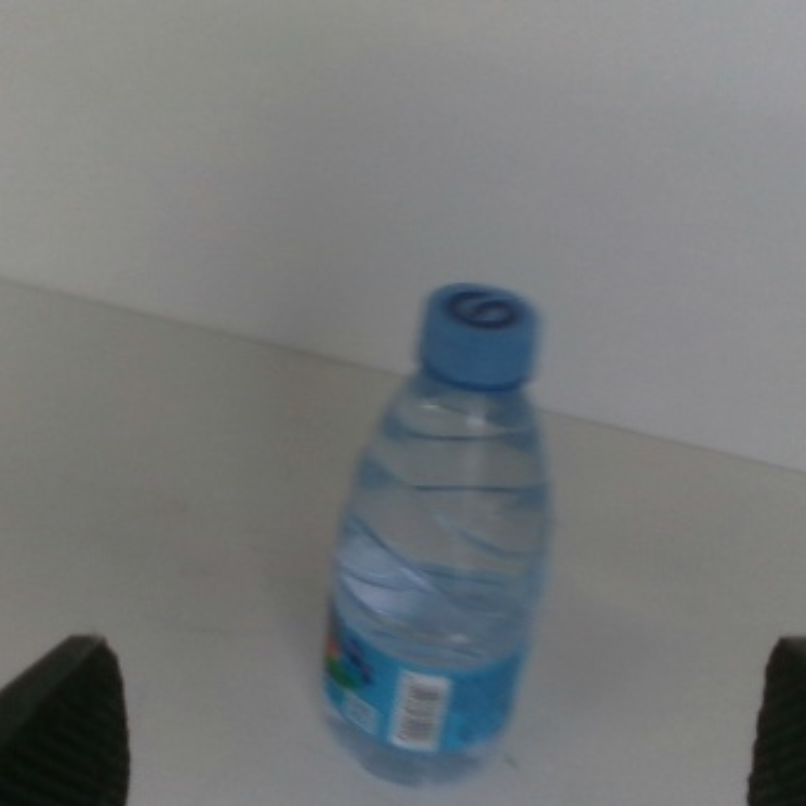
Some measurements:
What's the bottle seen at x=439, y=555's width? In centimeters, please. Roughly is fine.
6 cm.
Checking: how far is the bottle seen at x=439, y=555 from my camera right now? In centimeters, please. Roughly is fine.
30 cm.
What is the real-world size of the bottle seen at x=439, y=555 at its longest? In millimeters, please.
139 mm.
